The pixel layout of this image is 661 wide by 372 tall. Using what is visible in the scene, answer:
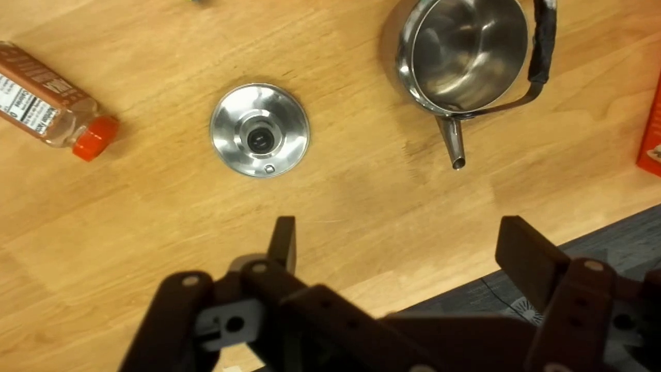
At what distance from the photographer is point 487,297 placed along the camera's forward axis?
153.4cm

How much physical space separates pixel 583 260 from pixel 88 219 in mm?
431

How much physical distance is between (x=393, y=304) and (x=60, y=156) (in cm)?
40.9

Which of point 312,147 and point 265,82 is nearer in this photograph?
point 265,82

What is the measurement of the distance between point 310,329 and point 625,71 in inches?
18.57

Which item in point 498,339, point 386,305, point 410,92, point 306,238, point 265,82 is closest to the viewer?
point 498,339

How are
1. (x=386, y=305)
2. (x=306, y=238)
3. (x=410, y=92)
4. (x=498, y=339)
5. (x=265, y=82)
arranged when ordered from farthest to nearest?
(x=386, y=305), (x=306, y=238), (x=265, y=82), (x=410, y=92), (x=498, y=339)

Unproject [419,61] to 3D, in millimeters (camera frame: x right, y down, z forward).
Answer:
(82, -120, 357)

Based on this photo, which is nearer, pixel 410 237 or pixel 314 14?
pixel 314 14

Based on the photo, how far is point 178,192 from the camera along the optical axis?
395 millimetres

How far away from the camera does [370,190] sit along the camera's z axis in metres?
0.42

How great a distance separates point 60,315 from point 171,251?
15.7 cm

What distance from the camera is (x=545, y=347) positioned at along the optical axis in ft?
0.24

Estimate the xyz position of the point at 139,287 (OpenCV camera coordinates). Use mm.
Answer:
(-223, 114, 438)

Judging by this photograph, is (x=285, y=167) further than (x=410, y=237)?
No

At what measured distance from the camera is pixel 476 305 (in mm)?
1543

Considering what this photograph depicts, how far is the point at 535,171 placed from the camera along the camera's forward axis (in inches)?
17.31

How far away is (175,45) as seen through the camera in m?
0.34

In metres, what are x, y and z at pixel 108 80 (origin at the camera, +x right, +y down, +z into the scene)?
(-0.201, -0.096, 0.340)

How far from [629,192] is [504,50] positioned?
0.954 ft

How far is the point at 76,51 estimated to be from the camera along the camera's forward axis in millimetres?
327

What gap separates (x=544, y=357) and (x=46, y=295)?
1.686ft

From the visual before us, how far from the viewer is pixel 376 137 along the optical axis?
0.40 m
